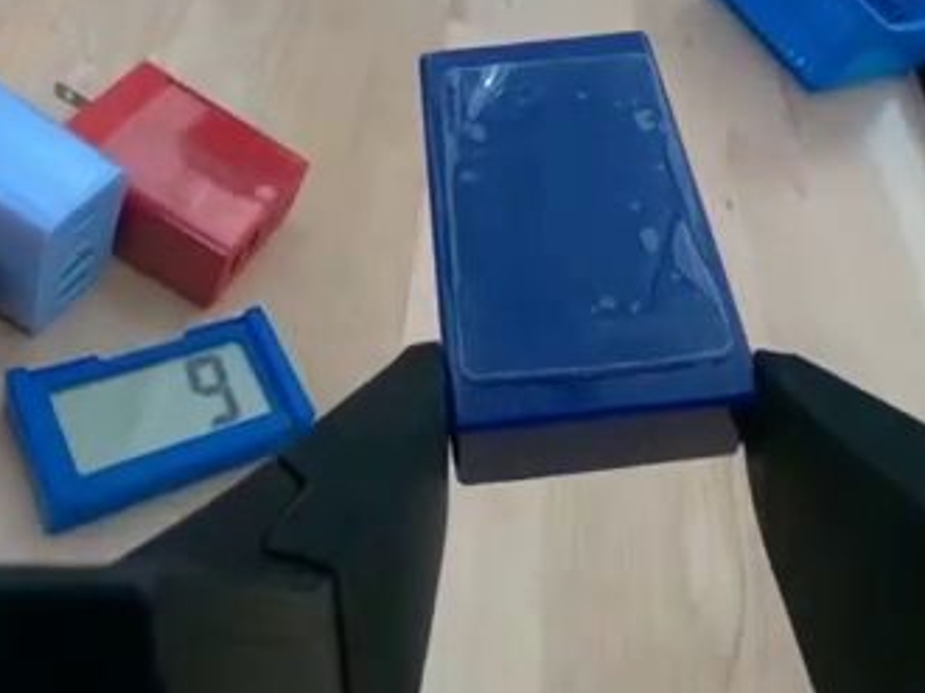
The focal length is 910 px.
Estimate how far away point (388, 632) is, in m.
0.073
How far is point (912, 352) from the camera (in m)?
0.376
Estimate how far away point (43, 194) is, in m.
0.196
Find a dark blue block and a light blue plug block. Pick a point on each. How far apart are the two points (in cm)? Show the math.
Dark blue block: pixel (598, 357), depth ~ 10.2 cm
Light blue plug block: pixel (7, 189), depth ~ 19.4 cm
Difference in the image plane ~ 12.0 cm
Depth difference = 19.4 - 10.2 = 9.2 cm
Total distance = sqrt(difference in the image plane**2 + depth difference**2) = sqrt(12.0**2 + 9.2**2) = 15.1 cm
